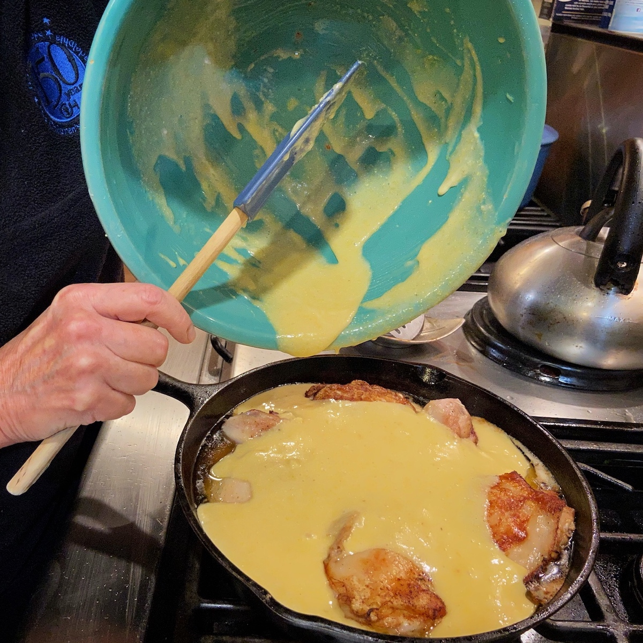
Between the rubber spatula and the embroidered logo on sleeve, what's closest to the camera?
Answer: rubber spatula
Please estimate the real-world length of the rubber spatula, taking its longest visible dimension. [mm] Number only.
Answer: 332
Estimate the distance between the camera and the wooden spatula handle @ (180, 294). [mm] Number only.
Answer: 451
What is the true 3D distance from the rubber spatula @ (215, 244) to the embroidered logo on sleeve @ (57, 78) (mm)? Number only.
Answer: 200
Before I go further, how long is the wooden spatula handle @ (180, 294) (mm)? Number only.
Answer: 214
